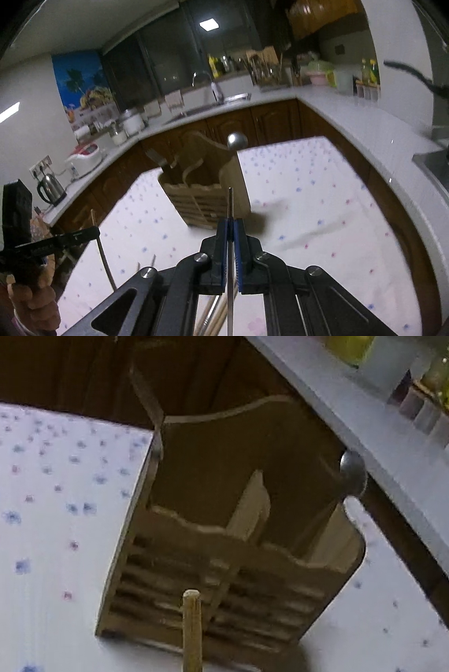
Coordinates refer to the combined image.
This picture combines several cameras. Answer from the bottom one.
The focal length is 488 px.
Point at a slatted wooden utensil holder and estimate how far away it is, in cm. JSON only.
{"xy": [234, 570], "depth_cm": 30.1}
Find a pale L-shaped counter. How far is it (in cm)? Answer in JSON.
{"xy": [408, 468], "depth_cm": 76.4}
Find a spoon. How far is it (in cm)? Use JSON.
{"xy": [355, 475], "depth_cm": 33.6}
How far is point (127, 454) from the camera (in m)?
0.540
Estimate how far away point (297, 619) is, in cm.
33.3
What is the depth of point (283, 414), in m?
0.300
